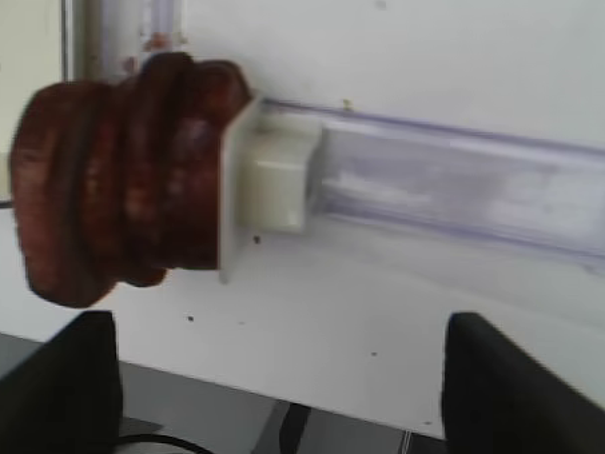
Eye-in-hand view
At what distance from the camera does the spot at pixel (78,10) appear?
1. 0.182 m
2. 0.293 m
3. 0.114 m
1
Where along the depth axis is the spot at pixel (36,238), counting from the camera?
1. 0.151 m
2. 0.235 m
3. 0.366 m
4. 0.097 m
1
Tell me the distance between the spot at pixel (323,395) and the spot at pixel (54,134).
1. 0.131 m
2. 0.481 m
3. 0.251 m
1
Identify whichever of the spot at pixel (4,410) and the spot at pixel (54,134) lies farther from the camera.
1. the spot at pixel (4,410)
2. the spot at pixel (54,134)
2
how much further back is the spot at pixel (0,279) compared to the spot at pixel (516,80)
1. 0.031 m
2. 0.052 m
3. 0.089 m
2
